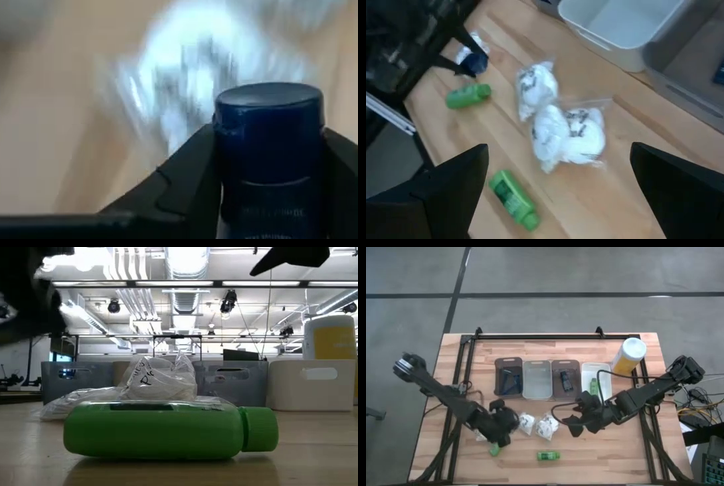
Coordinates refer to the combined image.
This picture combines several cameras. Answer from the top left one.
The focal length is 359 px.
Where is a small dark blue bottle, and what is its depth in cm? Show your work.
Position in the image: (268, 197)
Endpoints: (223, 180), (323, 178)
Span in the image = √((323 - 223)² + (180 - 178)²) = 100 px
Physical span ≈ 2.5 cm
Depth = focal length · physical span / span in the image = 359 · 2.5 / 100 = 9.0 cm
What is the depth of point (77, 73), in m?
0.21
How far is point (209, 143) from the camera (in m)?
0.09
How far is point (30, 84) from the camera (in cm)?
20.2
